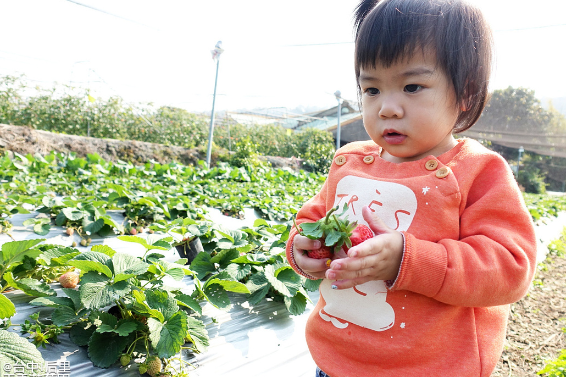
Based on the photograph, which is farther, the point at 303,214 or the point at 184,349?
the point at 184,349

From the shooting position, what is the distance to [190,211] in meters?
3.28

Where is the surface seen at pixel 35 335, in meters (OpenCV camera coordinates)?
(-0.81, 0.48, 1.33)

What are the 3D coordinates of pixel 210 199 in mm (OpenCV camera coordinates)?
(-732, 112, 4055)

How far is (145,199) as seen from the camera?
10.00ft

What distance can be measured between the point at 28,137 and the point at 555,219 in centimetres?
1004

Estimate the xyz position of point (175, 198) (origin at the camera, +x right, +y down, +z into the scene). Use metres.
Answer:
(-0.93, 0.09, 3.50)

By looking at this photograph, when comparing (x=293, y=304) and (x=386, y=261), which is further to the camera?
(x=293, y=304)

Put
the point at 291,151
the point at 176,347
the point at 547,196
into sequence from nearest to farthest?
1. the point at 176,347
2. the point at 291,151
3. the point at 547,196

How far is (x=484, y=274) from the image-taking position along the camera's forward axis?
2.27ft

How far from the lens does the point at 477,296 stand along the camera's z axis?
71 cm

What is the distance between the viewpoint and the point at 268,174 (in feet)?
24.2

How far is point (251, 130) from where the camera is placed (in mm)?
13444

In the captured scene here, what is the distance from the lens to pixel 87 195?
3.72 m

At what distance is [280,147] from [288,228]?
35.2 feet

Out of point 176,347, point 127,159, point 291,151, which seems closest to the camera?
point 176,347

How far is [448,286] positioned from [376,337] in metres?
0.20

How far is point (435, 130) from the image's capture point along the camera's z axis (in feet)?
2.65

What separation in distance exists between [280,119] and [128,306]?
16.6m

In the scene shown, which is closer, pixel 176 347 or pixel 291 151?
pixel 176 347

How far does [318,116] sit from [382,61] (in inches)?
690

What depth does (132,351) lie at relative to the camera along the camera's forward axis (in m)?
1.36

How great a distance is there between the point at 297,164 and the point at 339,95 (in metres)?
2.20
